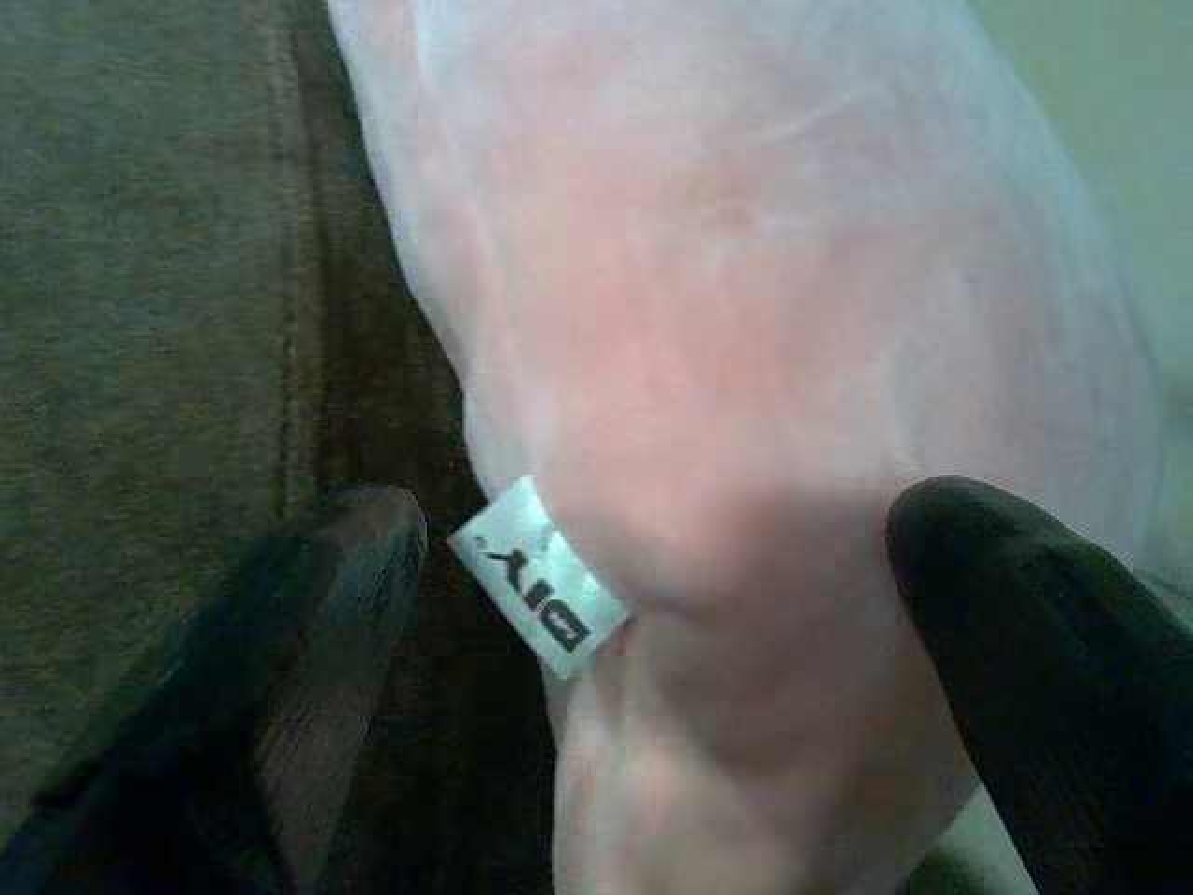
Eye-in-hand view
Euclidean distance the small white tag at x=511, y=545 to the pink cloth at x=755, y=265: 2.2 inches
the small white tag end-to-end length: 1.0 inches
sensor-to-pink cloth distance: 4.7 inches
